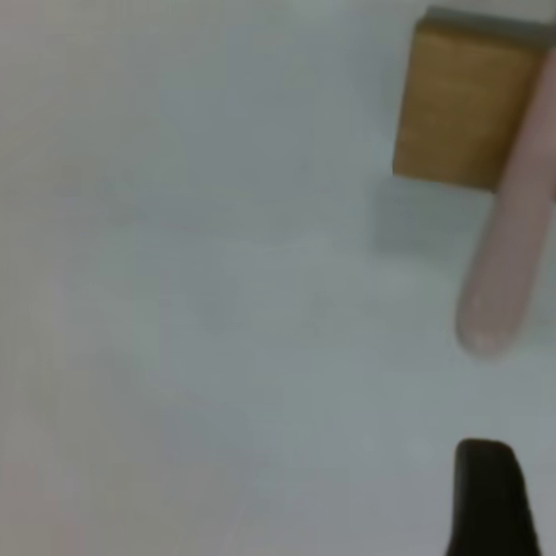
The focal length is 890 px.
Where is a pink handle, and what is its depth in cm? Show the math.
Location: (496, 292)
Edges: (498, 194), (551, 211)
Size in the image = √((551 - 498)² + (211 - 194)²) = 56 px
Actual size ≈ 1.2 cm
Distance = focal length · actual size / size in the image = 890 · 1.2 / 56 = 19.1 cm
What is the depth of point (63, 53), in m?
0.228
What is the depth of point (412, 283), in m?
0.232
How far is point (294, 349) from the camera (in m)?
0.243
